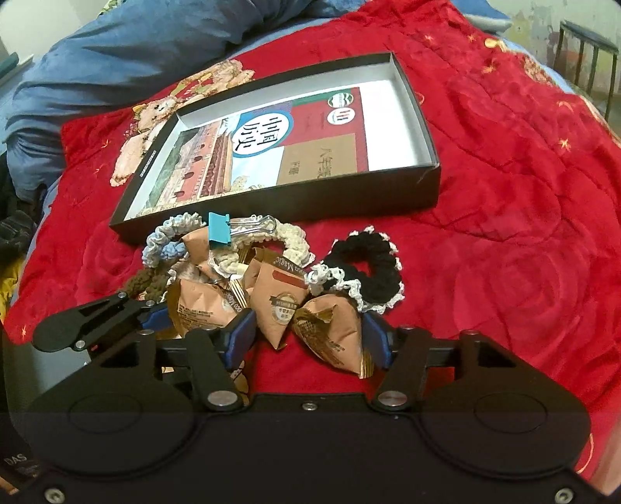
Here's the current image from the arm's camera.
Seen from the camera, pixel 377,211 lies at a depth of 20.7 centimeters.
Pixel 307,462 has a depth from the camera of 3.9 centimeters.
Comparing pixel 351,57 and pixel 379,299, the more distant object is pixel 351,57.
As the crow flies, pixel 108,259 to pixel 209,317 is 20.3 centimeters.
Pixel 209,317 is at a depth of 16.2 centimeters.
The depth at pixel 455,284 is 15.4 centimeters.
Measured from the camera, pixel 108,259 is 27.2 centimeters away.
